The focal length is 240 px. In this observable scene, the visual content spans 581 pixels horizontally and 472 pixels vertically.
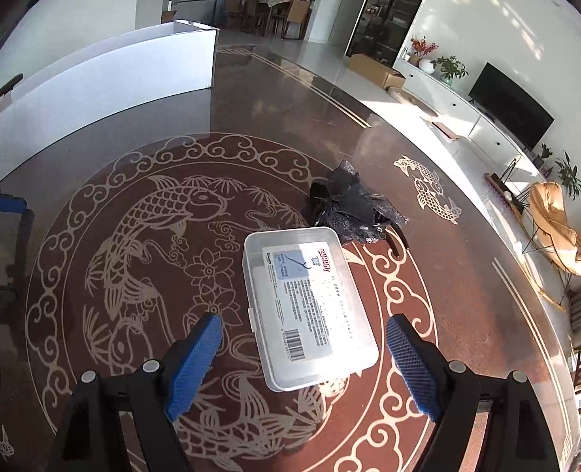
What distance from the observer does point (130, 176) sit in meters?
0.181

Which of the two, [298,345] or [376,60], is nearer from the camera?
[298,345]

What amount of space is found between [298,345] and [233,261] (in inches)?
2.98

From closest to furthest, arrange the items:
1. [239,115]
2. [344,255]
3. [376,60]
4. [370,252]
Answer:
[344,255]
[370,252]
[239,115]
[376,60]

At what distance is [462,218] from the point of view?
243 millimetres

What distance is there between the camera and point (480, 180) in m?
1.491

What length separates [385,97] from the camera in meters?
2.020

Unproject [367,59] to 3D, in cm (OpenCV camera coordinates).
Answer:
(85.3, -206.9, 216.2)

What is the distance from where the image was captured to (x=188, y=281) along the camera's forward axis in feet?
0.465

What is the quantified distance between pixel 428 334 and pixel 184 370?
164 mm

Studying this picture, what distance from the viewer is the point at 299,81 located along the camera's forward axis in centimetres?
37.8

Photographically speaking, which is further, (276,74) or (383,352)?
(276,74)

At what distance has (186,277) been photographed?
143 mm

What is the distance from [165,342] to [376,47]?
352.9 centimetres

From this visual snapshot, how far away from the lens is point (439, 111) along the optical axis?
6.576 ft

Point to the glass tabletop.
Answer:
(282,110)

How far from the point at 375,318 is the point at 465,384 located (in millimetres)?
100

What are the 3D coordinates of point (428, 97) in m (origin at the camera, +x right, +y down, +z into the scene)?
(1.481, -1.555, 2.044)
